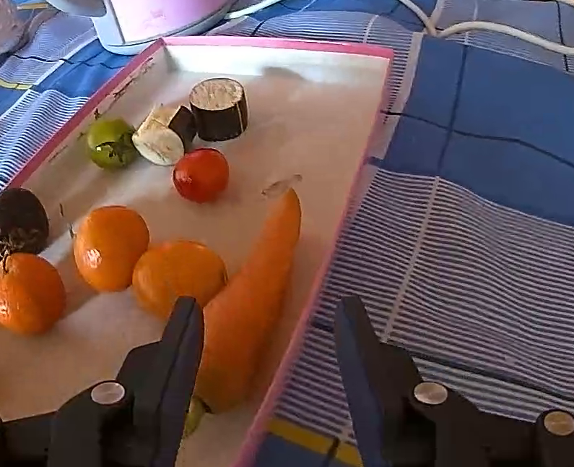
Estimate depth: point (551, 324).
174 millimeters
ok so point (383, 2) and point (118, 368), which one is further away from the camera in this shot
point (383, 2)
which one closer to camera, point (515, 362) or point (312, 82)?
point (515, 362)
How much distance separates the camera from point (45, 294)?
178 millimeters
